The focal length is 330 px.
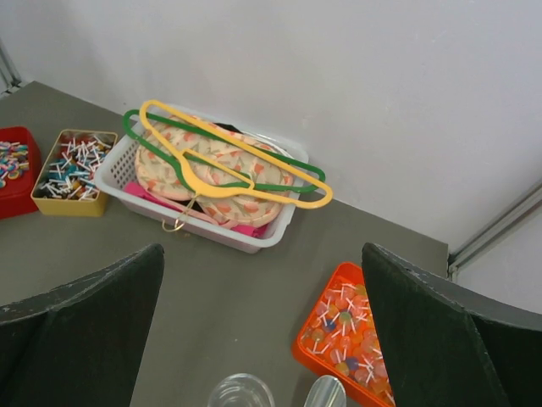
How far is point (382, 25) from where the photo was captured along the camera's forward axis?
0.48 meters

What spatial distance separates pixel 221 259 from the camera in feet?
2.07

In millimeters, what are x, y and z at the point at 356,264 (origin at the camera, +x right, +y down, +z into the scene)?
(173, 119, 671)

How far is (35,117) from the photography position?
78.0 centimetres

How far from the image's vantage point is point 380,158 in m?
0.65

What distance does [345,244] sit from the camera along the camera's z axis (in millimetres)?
698

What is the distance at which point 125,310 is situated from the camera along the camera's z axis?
0.356 feet

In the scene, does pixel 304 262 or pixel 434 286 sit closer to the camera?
pixel 434 286

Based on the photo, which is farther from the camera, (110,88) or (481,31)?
(110,88)

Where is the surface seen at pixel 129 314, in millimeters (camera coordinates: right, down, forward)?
(-48, 37, 112)

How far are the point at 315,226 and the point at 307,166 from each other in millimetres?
147

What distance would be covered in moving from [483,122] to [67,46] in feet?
2.79

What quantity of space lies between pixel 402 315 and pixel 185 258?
0.56 meters

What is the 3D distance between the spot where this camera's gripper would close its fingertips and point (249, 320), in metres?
0.46

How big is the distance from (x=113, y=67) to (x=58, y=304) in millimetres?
785

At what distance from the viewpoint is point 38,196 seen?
61.9cm

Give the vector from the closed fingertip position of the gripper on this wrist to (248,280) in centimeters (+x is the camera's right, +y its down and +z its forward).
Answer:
(-3.8, 11.7, 46.6)

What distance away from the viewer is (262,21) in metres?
0.54

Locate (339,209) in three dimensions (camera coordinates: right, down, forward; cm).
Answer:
(15.5, 0.6, 75.6)

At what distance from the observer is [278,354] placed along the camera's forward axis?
54.3cm

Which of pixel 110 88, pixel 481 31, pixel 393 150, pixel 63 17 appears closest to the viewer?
pixel 481 31

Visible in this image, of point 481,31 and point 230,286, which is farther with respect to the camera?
point 230,286

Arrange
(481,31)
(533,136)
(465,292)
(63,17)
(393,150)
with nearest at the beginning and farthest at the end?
(465,292)
(481,31)
(533,136)
(393,150)
(63,17)

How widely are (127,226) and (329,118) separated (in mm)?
439

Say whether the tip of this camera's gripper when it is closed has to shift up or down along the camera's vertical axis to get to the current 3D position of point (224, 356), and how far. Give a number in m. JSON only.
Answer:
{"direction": "down", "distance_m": 0.220}

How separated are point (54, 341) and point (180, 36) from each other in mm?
650

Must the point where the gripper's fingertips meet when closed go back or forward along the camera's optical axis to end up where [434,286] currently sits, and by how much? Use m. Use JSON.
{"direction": "back", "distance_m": 0.055}
